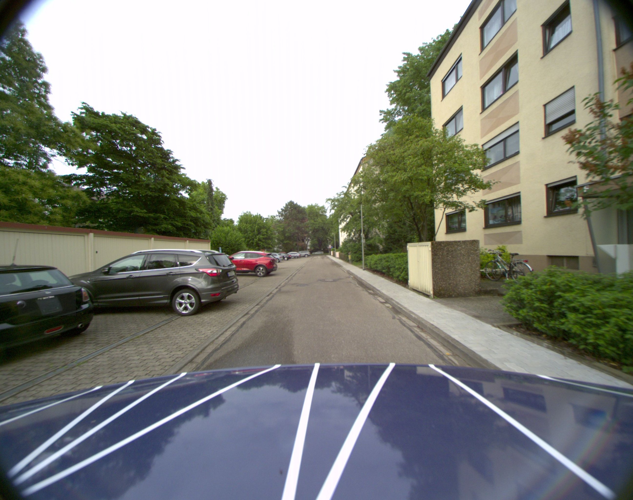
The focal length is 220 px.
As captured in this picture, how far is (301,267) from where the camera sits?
70.7ft

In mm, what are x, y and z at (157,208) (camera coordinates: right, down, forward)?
(-11833, -3284, 16464)

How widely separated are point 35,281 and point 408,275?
28.6 feet

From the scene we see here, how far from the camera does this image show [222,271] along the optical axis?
607 cm

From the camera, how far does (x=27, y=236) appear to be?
6.21m

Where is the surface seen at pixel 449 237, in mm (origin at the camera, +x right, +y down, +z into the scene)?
(7957, -879, 13417)

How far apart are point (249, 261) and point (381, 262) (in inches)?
313

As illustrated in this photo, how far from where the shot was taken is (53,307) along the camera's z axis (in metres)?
3.69

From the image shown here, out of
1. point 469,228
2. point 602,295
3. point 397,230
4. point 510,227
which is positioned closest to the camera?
point 602,295

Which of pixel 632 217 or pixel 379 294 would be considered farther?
pixel 379 294

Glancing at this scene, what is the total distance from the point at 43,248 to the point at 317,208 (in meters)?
75.3

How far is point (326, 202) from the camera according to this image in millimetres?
25357

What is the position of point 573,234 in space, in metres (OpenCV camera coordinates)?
(7.87, -0.54, 6.84)

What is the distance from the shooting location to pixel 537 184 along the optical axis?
7.89m

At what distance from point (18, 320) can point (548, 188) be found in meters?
13.3

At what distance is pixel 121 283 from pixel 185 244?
854 centimetres

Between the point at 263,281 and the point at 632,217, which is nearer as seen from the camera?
the point at 632,217

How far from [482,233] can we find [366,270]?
21.5ft

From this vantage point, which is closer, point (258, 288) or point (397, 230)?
point (258, 288)

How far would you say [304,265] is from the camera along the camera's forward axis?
2501 centimetres

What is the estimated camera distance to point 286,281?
12337 millimetres

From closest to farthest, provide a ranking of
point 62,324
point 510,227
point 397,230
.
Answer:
point 62,324
point 510,227
point 397,230

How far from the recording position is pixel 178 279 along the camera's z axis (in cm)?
550
